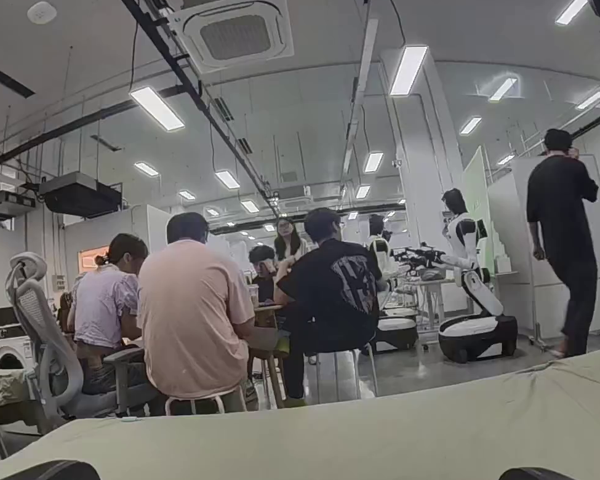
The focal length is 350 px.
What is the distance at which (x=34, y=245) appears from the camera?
19.251ft

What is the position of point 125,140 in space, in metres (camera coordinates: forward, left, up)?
(7.109, 3.830, 2.343)

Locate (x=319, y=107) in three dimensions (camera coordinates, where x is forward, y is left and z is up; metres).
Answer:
(7.373, -0.408, 2.908)

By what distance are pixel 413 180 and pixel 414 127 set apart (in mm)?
1024

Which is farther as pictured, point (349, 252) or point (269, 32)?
point (269, 32)

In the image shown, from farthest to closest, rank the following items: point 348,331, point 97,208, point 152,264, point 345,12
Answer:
point 97,208 → point 345,12 → point 348,331 → point 152,264

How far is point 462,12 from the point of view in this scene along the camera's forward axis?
180.82 inches

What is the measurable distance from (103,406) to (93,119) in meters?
4.55

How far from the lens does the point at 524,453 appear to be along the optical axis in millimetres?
458

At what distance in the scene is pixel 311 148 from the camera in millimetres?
8539

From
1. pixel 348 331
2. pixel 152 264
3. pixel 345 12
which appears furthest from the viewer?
pixel 345 12

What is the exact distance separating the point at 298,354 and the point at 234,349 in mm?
906

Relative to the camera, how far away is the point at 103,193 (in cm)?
609.9

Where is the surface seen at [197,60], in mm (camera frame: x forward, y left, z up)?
(3290, 1038, 1902)

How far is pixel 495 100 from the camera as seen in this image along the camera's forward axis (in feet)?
22.11

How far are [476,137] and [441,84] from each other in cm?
210.2

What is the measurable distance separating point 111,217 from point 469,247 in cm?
653.2

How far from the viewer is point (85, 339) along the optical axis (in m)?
1.47

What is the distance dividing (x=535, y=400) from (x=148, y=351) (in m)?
1.34

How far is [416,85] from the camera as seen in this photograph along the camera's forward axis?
6.08 metres

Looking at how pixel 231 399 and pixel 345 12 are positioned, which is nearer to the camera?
pixel 231 399

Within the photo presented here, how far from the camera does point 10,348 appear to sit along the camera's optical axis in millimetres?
1869
